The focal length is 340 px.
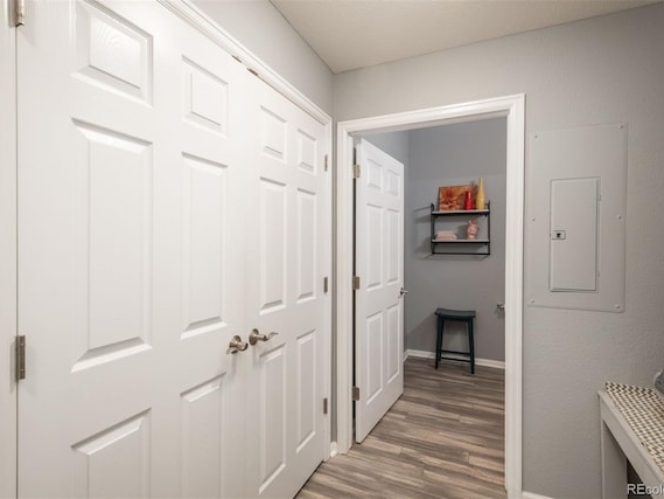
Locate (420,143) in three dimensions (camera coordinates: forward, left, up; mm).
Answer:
(3965, -1039, 1245)

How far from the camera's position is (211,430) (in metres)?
1.25

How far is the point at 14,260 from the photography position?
28.1 inches

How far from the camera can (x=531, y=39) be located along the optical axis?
1.79 metres

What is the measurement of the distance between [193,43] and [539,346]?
2.09 metres

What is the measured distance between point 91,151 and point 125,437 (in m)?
0.79

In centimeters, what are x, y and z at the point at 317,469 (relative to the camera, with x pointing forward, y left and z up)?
(203, 9, -132)

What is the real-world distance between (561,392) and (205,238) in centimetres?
190

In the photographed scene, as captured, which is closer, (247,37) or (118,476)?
(118,476)

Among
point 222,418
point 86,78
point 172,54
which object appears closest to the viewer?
point 86,78

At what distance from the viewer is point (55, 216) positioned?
2.59 feet

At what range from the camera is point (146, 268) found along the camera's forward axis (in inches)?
39.6

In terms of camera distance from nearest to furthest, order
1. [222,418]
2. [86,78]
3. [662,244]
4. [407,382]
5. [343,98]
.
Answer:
1. [86,78]
2. [222,418]
3. [662,244]
4. [343,98]
5. [407,382]

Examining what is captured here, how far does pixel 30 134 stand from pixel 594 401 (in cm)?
242

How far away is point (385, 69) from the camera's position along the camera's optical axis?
2101 mm

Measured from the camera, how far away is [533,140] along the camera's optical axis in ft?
5.85

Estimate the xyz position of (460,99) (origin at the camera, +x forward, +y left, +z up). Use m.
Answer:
(1.92, -0.73, 0.85)

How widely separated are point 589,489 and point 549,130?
6.00ft

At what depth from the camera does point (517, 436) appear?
1816 millimetres

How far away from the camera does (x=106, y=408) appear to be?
2.95 ft

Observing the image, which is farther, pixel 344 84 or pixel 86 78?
pixel 344 84

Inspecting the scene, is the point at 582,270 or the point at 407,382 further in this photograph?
the point at 407,382

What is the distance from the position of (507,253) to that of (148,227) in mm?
1741
